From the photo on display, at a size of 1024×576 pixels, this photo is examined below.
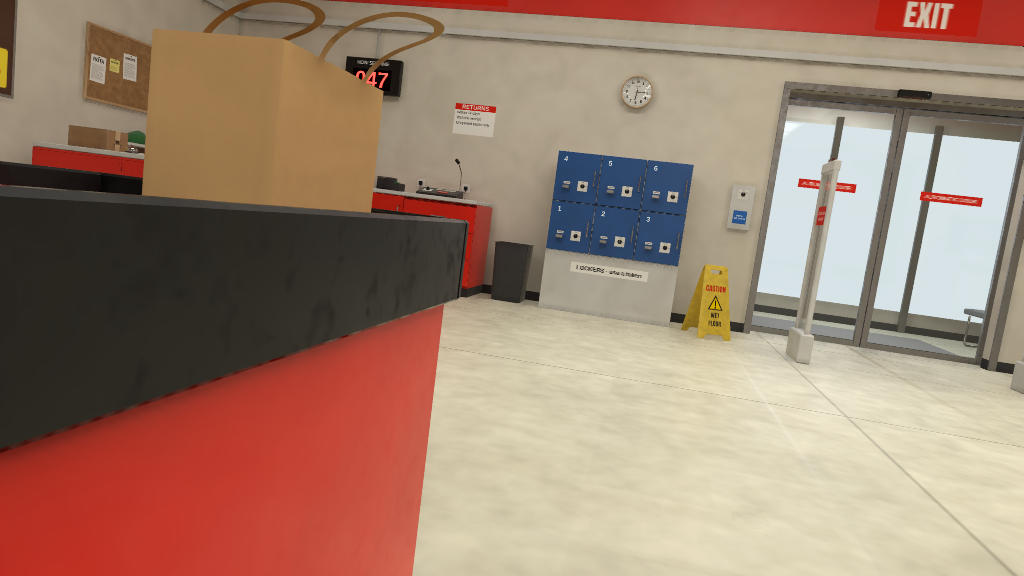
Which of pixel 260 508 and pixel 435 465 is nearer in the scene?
pixel 260 508

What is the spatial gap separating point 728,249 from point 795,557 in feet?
15.347

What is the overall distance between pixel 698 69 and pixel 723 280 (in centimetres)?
201.3

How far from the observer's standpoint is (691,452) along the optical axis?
2.519m

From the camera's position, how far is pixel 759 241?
6.054 m

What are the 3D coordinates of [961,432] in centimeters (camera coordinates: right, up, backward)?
(231.4, -74.4, -338.7)

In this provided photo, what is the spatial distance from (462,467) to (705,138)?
4873 mm

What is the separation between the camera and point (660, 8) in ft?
19.954

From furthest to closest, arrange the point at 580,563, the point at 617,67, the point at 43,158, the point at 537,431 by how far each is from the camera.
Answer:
1. the point at 617,67
2. the point at 43,158
3. the point at 537,431
4. the point at 580,563

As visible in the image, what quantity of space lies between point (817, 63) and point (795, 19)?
0.438 metres

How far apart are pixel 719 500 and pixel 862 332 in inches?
188.04

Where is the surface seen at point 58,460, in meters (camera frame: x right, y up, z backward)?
(-0.258, -0.098, -0.375)

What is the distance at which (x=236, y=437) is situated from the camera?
0.544 m

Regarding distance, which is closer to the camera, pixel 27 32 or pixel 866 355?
pixel 27 32

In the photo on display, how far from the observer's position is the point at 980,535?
6.802ft

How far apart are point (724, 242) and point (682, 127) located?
3.747 ft

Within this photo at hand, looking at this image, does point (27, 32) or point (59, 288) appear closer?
point (59, 288)

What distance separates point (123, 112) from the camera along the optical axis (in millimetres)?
5683

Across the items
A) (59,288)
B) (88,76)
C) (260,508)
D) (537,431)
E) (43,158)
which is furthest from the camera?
(88,76)

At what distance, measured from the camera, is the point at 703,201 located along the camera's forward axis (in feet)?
20.171

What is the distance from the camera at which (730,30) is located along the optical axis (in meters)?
5.980

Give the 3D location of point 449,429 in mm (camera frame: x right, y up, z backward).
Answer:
(-231, -522, -2428)

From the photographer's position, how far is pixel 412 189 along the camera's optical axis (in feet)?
22.092
